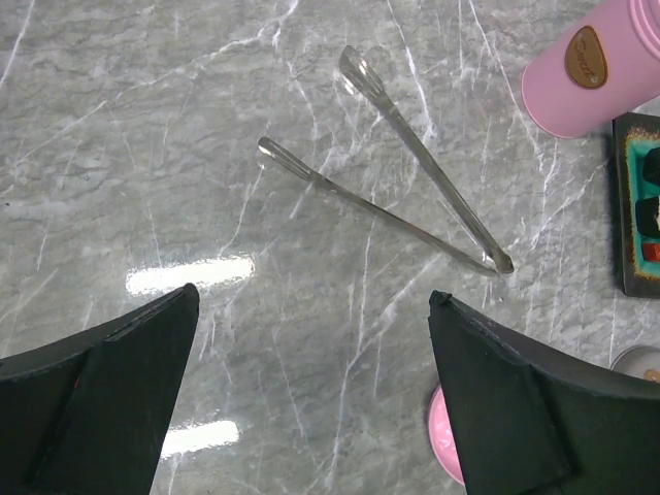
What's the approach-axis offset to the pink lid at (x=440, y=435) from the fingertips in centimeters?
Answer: 2.5 centimeters
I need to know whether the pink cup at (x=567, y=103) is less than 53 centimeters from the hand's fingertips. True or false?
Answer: true
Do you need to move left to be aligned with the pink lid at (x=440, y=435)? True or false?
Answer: false
